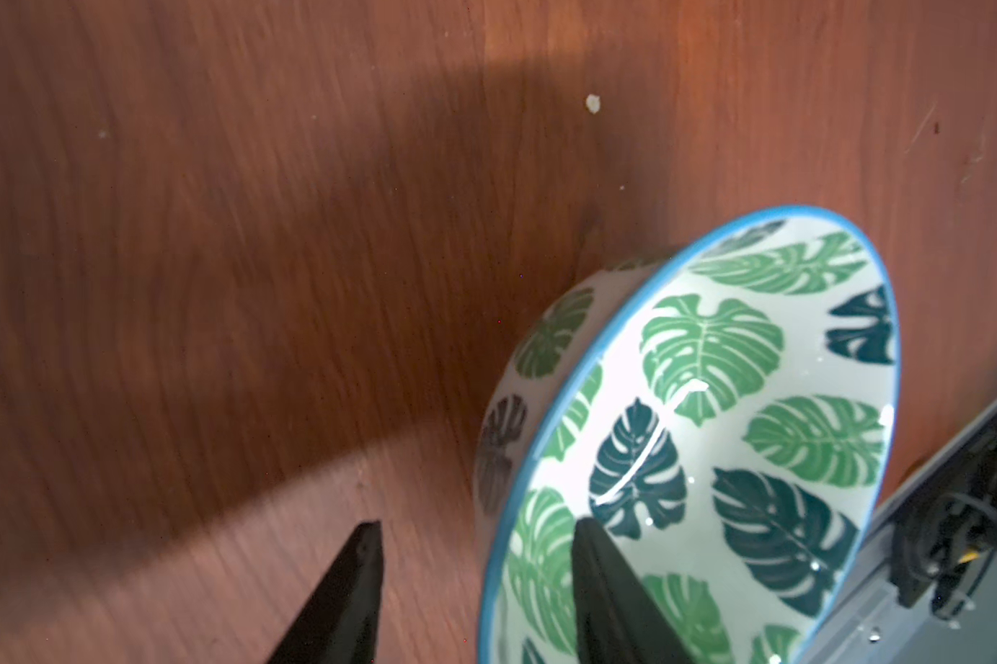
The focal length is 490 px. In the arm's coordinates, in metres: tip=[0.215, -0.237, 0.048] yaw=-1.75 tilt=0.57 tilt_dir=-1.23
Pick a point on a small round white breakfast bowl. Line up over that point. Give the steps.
Small round white breakfast bowl: at (736, 385)
Going straight down, the gripper lands at: (420, 450)
Gap right in the image ≈ 0.088 m
Gap up in the image ≈ 0.007 m
Image right, in the arm's axes = (cos(yaw), sin(yaw)) = (cos(-1.75), sin(-1.75)) = (-0.178, -0.984)
Image up, in the arm's axes = (-sin(yaw), cos(yaw)) = (0.984, -0.178)
Move = gap right × image right + gap up × image up = 0.088 × (-0.178, -0.984) + 0.007 × (0.984, -0.178) = (-0.009, -0.088) m
New position = tip + move = (0.215, -0.237) + (-0.009, -0.088) = (0.206, -0.325) m
Length of the move = √((-0.009)² + (-0.088)²) = 0.088 m
Lined up before moving (within 0.02 m)? 0.088 ≥ 0.02, so no
